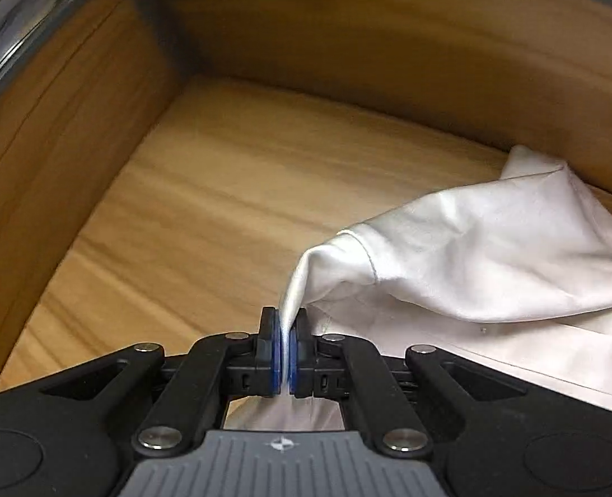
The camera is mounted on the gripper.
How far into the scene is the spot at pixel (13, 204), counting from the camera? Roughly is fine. 0.26 meters
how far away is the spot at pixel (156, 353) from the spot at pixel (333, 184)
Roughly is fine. 0.22 meters
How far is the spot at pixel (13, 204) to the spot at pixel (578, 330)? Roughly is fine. 0.39 meters
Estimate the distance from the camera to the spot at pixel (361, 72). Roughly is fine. 0.28 meters
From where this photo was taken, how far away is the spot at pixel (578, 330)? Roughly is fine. 0.21 meters
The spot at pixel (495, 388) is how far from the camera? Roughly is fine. 0.08 meters
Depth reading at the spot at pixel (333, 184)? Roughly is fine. 0.29 meters
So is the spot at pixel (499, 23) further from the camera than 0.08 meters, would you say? yes
